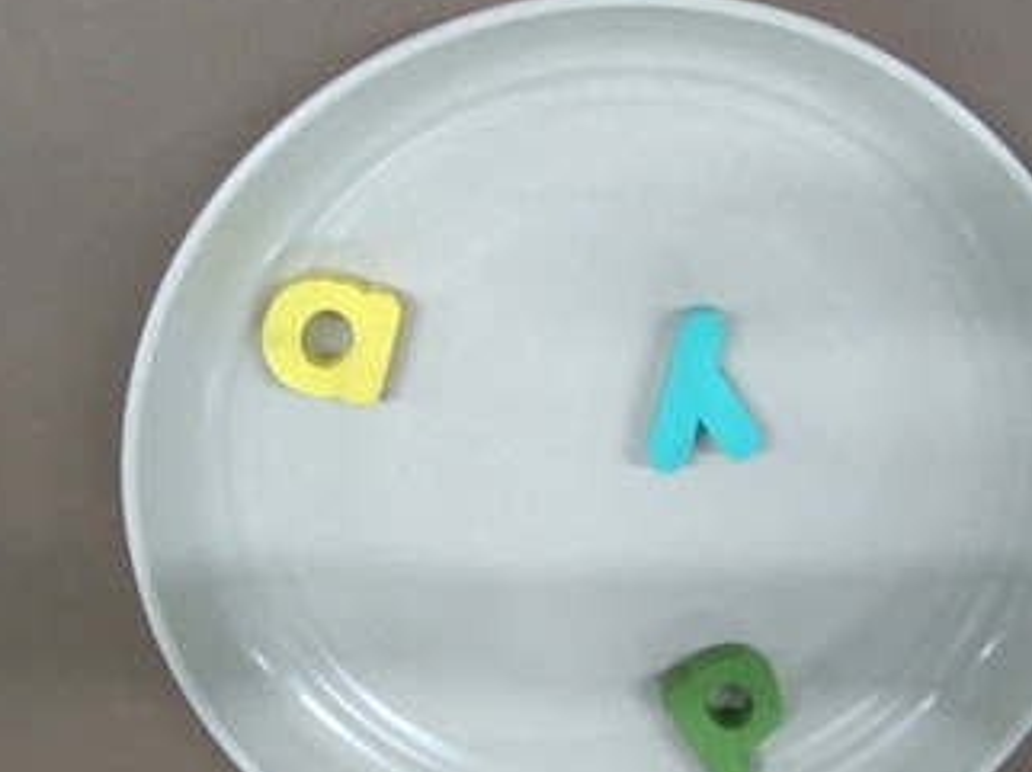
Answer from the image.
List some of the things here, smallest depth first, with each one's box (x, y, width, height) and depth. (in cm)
- yellow letter: [260, 272, 141, 132], 25.3 cm
- blue letter: [647, 308, 116, 166], 25.6 cm

